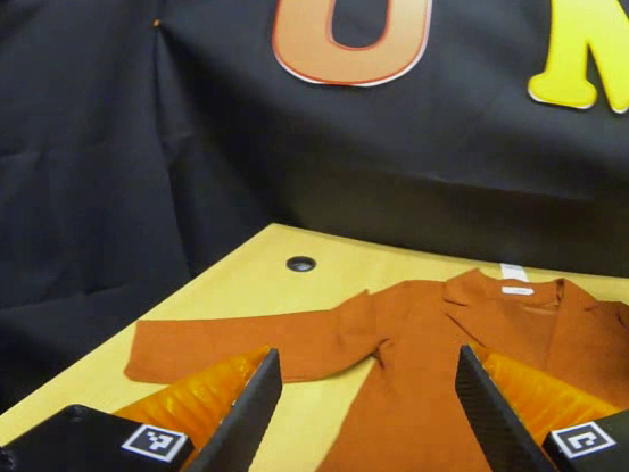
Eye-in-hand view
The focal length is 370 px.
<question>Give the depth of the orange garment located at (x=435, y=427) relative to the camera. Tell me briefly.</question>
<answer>The orange garment located at (x=435, y=427) appears at a camera distance of 0.310 m.</answer>
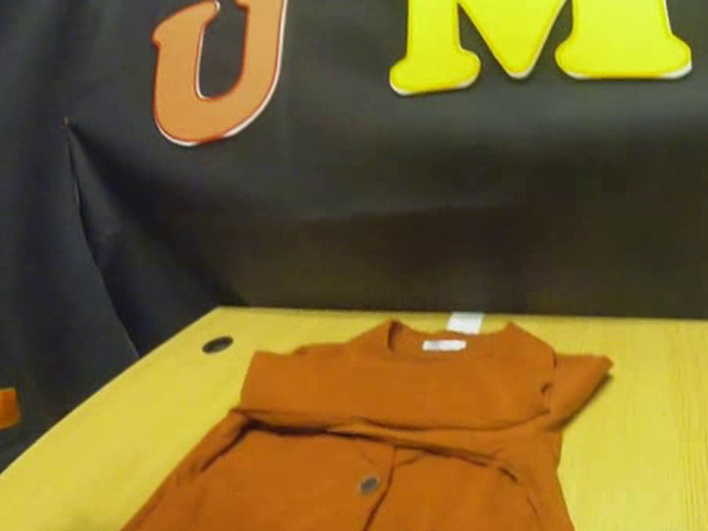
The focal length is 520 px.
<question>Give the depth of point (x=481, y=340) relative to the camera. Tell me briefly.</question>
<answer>Point (x=481, y=340) appears at a camera distance of 0.636 m.</answer>
